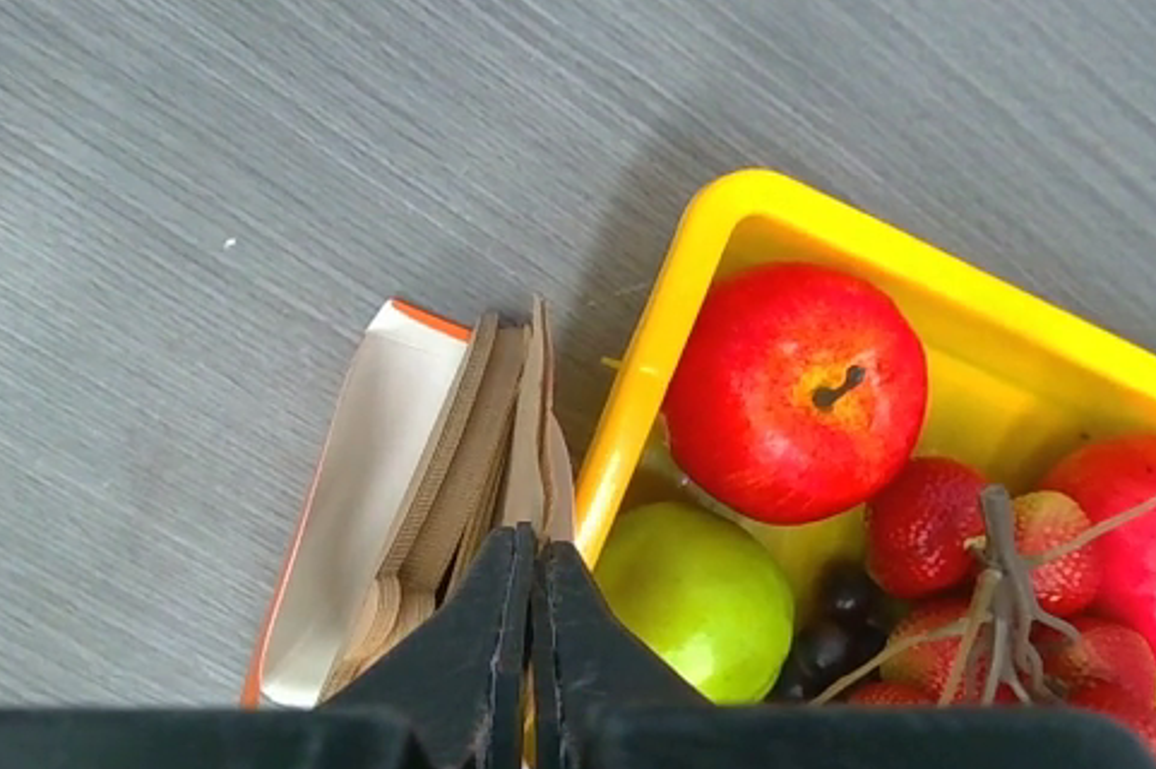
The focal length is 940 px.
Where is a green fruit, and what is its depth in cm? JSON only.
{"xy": [683, 575], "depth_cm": 26.5}
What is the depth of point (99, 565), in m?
0.300
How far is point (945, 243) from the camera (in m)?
0.326
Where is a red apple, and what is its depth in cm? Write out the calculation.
Location: (796, 397)
Edges: (750, 517), (848, 277)
Size in pixels = sqrt((848 - 750)^2 + (517 - 277)^2) = 259 px
True size: about 7.2 cm
Depth = focal length * true size / size in pixels = 940 * 7.2 / 259 = 26.1 cm
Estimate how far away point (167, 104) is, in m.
0.281
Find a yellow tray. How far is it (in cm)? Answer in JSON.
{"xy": [1015, 414], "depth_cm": 33.7}
